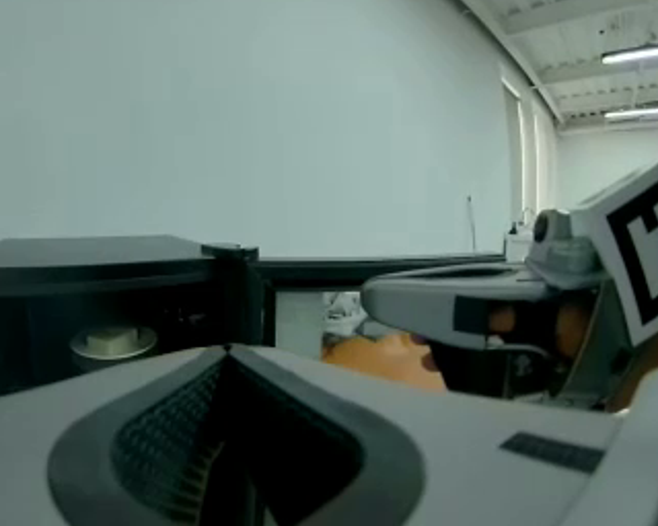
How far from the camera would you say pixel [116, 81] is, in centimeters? 61.5
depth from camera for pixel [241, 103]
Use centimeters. 91.6
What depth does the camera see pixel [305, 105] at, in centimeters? 110.9
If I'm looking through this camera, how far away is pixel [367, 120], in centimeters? 137.5
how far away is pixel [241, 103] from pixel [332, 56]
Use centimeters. 54.5
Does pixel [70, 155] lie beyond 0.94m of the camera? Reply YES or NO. NO
